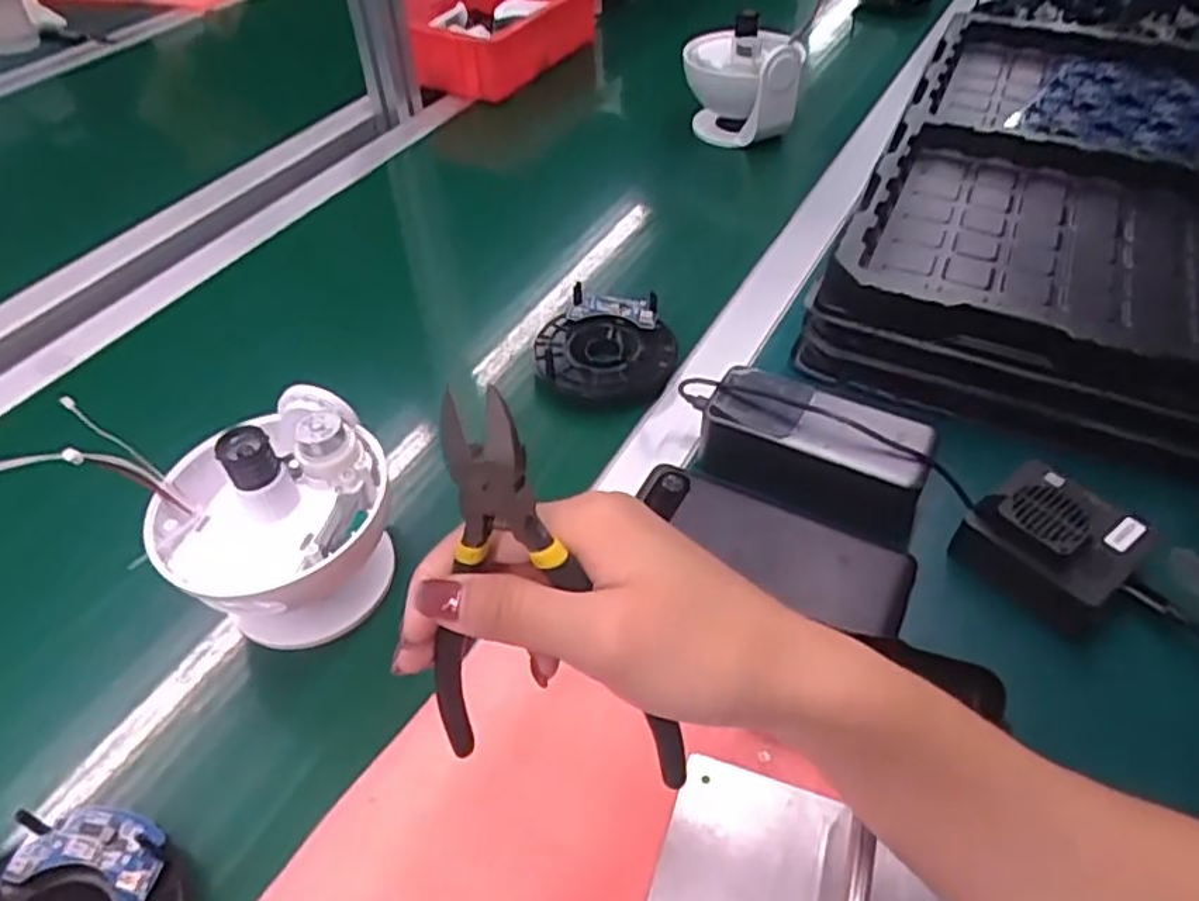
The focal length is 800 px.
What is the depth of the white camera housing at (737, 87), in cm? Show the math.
Endpoints: (744, 10), (744, 148)
Physical size ≈ 13.8 cm
Apparent size = 148 - 10 = 138 px
Depth = focal length × physical size / apparent size = 800 × 13.8 / 138 = 80.0 cm
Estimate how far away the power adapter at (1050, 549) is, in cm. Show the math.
Endpoints: (983, 497), (1120, 589)
Physical size ≈ 9.1 cm
Apparent size = √((1120 - 983)² + (589 - 497)²) = 165 px
Depth = focal length × physical size / apparent size = 800 × 9.1 / 165 = 44.1 cm
